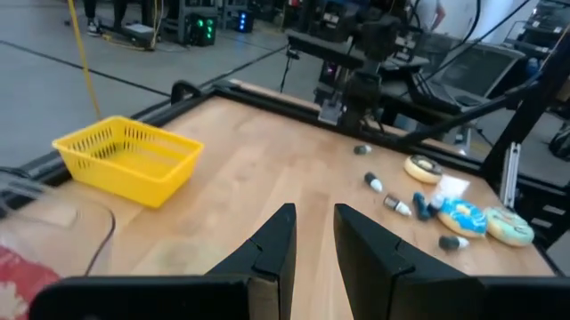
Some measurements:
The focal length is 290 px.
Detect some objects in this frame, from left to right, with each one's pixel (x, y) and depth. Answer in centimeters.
1. clear plastic container: [48, 235], 30.7 cm
2. yellow plastic basket: [135, 161], 44.1 cm
3. black computer tower: [202, 31], 422.7 cm
4. black computer tower: [246, 19], 533.6 cm
5. small bottle: [364, 149], 65.8 cm
6. small bottle: [370, 178], 54.9 cm
7. small bottle: [391, 202], 49.7 cm
8. chocolate frosted donut: [422, 169], 60.8 cm
9. small bottle: [436, 201], 50.3 cm
10. small bottle: [451, 243], 43.3 cm
11. blue frosted donut: [460, 216], 48.1 cm
12. light green frosted donut: [504, 225], 48.7 cm

